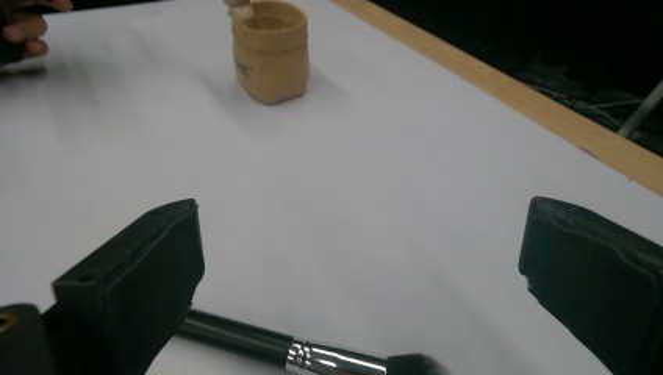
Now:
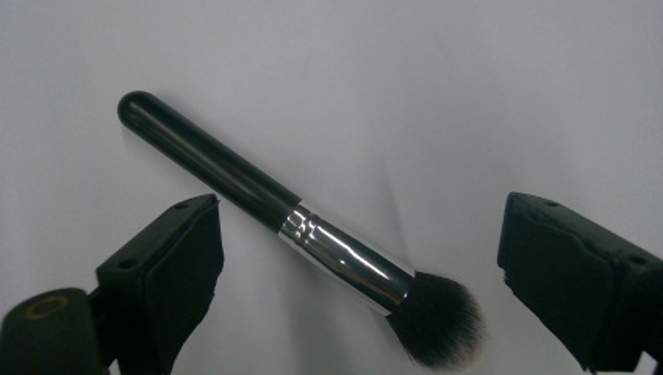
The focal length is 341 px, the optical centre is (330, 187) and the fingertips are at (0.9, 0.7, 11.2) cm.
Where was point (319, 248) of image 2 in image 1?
[316, 363]
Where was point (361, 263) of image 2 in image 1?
[347, 362]
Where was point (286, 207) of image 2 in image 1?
[286, 343]
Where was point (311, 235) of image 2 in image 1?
[308, 355]
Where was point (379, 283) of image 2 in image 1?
[363, 372]
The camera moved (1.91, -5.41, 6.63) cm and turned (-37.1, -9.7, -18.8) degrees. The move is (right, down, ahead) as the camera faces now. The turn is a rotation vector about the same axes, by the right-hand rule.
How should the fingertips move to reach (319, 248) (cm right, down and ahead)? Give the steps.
Match in image 1: (316, 363)
Lens distortion: small
Corrected for the turn = (316, 363) rotated by (37.1, 9.7, 18.8) degrees = (358, 128)
Shift in y = 128 - 248 = -120 px
Pixels from centre = 128 - 187 = -59 px
Depth = (focal length × move down - pixels from centre × move ahead) / shift = (341 × (-5.41) - (-59) × 6.63) / (-120) = (-1844.81 - (-391.17)) / (-120) = -1453.64 / (-120) = 12.1 cm
Right of the camera = (x - centre x) × depth / focal length = (319 - 330) × 12.1 / 341 = -0.4 cm
Down from the camera = (y - centre y) × depth / focal length = (248 - 187) × 12.1 / 341 = 2.2 cm
From the fingertips = (right, down, depth) - fingertips = (-0.4, 2.2, 12.1) - (0.9, 0.7, 11.2) = (-1.3, 1.5, 0.9) cm
Between the fingers? maybe
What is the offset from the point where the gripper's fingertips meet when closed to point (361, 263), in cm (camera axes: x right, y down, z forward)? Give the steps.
Match in image 1: (347, 362)
Lens distortion: small
Corrected for the turn = (347, 362) rotated by (37.1, 9.7, 18.8) degrees = (384, 137)
Shift in y = 137 - 263 = -126 px
Pixels from centre = 137 - 187 = -50 px
Depth = (focal length × move down - pixels from centre × move ahead) / shift = (341 × (-5.41) - (-50) × 6.63) / (-126) = (-1844.81 - (-331.5)) / (-126) = -1513.31 / (-126) = 12.0 cm
Right of the camera = (x - centre x) × depth / focal length = (361 - 330) × 12.0 / 341 = 1.1 cm
Down from the camera = (y - centre y) × depth / focal length = (263 - 187) × 12.0 / 341 = 2.7 cm
From the fingertips = (right, down, depth) - fingertips = (1.1, 2.7, 12.0) - (0.9, 0.7, 11.2) = (0.2, 2.0, 0.8) cm
Between the fingers? no
